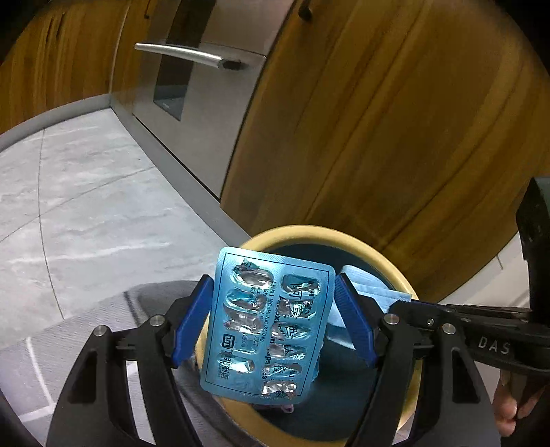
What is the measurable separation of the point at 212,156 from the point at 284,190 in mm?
185

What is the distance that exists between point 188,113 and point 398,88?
1.387 ft

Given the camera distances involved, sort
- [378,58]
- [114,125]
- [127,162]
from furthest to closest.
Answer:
[114,125] → [127,162] → [378,58]

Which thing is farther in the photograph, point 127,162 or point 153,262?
point 127,162

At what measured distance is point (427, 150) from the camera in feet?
0.617

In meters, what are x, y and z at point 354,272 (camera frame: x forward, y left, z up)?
(0.168, -0.070, -0.040)

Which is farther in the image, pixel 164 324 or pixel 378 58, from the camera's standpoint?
pixel 378 58

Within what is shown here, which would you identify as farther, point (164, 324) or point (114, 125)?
point (114, 125)

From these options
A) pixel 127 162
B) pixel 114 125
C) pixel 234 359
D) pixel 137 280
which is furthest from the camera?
pixel 114 125

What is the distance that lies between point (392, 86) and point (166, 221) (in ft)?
1.804

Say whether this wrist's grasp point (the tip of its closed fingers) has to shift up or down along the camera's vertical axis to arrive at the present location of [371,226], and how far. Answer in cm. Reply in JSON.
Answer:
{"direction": "up", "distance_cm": 3.4}

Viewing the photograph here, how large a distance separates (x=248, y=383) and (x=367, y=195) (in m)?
0.253

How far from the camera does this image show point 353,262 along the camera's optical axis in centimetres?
27.3

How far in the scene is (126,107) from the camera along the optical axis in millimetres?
636

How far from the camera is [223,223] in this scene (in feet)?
1.618

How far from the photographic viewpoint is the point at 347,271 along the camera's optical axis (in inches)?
6.69

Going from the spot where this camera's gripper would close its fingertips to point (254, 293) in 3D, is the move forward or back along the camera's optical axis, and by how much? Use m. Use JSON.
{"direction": "back", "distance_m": 0.021}

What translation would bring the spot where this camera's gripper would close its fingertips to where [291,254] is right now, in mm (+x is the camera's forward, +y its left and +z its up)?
(127, -23, 0)

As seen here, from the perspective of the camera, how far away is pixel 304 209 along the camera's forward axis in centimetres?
33.2

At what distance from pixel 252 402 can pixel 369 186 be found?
26.5cm

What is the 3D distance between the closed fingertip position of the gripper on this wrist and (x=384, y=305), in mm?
93

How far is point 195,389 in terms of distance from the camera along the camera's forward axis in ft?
0.406

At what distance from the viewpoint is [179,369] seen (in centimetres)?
13.2

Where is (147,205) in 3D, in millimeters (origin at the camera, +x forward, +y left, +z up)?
(509, 344, 55)

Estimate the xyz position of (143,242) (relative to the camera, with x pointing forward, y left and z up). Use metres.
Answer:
(0.435, 0.307, -0.039)

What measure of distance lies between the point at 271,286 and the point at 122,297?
14.6cm

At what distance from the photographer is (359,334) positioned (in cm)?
7.6
